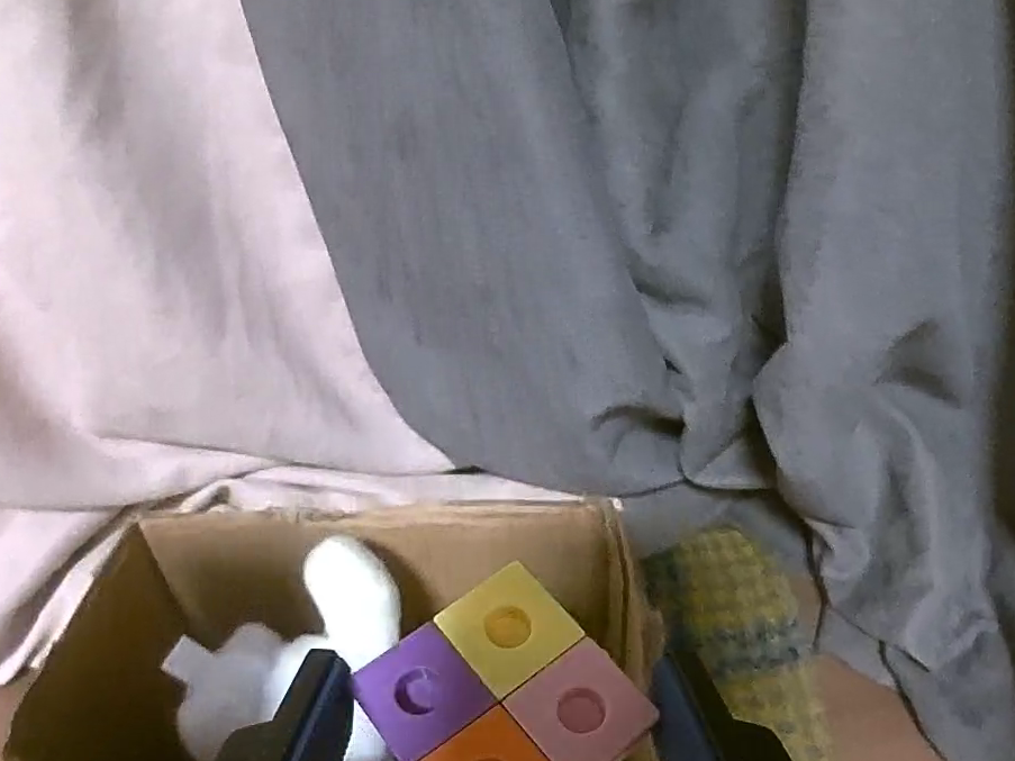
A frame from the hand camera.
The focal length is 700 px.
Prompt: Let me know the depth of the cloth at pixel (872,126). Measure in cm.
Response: 21.6 cm.

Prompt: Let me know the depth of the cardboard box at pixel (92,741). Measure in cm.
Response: 24.7 cm.

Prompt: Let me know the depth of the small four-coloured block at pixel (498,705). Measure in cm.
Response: 11.1 cm.

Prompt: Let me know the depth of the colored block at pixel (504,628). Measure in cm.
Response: 11.9 cm.

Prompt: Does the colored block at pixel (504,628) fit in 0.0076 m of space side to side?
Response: No.

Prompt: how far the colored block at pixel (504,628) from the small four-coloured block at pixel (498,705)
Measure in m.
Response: ~0.014 m

